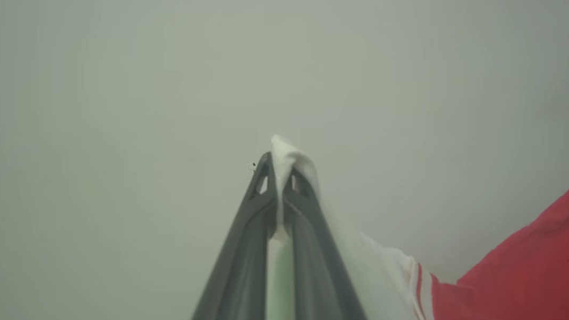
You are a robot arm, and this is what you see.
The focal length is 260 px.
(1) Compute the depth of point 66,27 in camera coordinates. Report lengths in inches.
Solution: ~12.6 inches
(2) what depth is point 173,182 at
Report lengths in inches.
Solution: ~14.0 inches
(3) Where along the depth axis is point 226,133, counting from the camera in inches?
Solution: ~14.2 inches
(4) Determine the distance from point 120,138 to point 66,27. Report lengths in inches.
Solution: ~6.3 inches
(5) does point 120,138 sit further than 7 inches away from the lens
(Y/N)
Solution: Y
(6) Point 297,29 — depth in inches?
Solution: ~13.5 inches
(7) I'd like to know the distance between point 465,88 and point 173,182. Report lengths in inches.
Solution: ~17.7 inches
